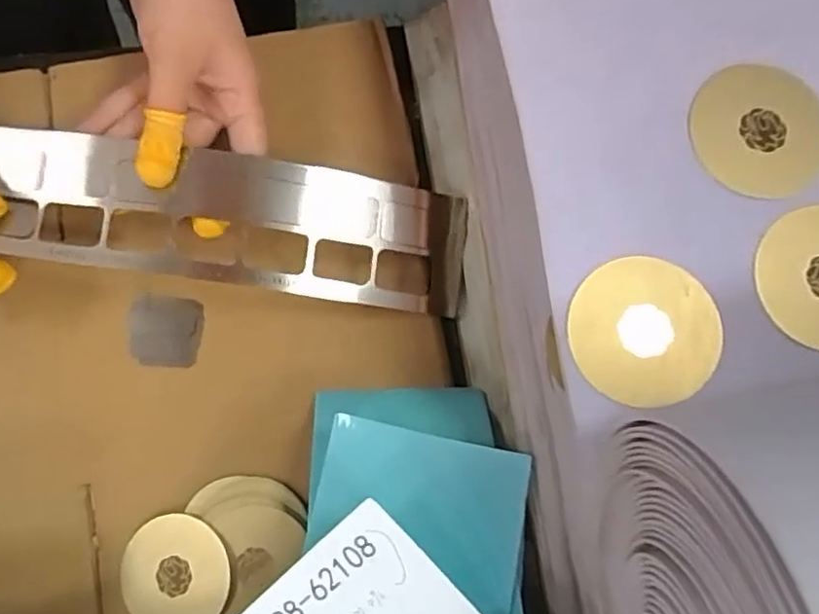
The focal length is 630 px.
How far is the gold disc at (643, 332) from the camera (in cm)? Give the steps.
Edge pixels: (565, 329), (723, 329)
Real size ≈ 6.2 cm
Size in the image = 723 - 565 = 158 px
Distance = focal length * real size / size in the image = 630 * 6.2 / 158 = 24.7 cm
